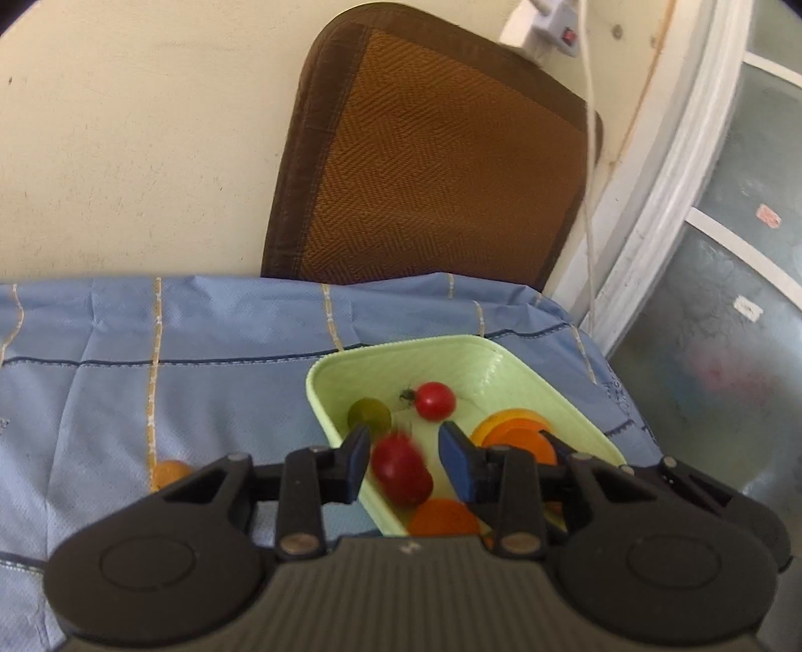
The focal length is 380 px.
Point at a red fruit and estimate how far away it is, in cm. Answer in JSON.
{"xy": [435, 401], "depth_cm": 26.4}
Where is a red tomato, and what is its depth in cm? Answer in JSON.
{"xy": [402, 474], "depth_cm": 17.8}
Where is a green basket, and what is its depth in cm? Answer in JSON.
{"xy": [488, 381], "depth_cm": 30.0}
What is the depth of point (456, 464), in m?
0.119
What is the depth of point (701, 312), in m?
0.377
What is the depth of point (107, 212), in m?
0.231
